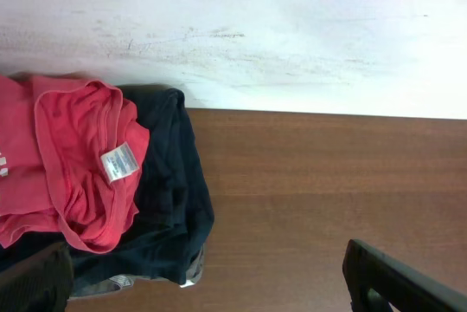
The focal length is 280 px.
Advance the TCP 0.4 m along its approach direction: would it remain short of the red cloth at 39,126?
no
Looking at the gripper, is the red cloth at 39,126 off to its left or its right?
left
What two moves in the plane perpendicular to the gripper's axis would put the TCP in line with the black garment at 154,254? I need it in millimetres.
63 mm left / 166 mm down
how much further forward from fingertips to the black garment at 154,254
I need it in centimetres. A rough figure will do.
approximately 17 cm
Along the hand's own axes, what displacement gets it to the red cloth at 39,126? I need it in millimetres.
183 mm left / 30 mm down / 211 mm forward
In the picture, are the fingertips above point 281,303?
yes
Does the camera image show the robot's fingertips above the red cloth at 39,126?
no
